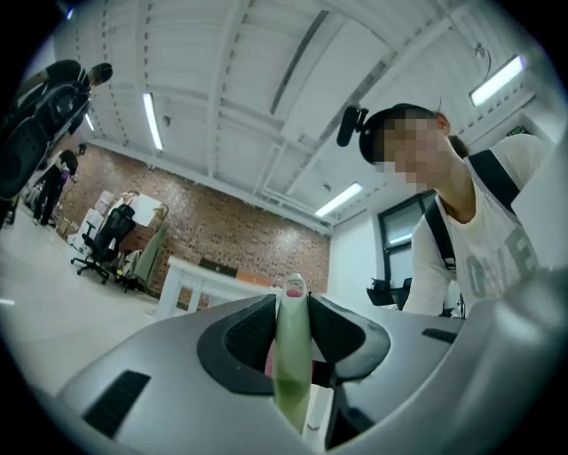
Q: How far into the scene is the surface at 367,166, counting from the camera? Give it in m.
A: 2.093 m
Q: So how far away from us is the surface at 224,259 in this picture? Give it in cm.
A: 234.6 cm
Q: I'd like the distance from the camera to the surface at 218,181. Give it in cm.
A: 282.2 cm
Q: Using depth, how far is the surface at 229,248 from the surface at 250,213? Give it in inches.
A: 35.6 in
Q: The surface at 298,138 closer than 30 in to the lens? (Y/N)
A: N
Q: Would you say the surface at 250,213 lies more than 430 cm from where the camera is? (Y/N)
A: N
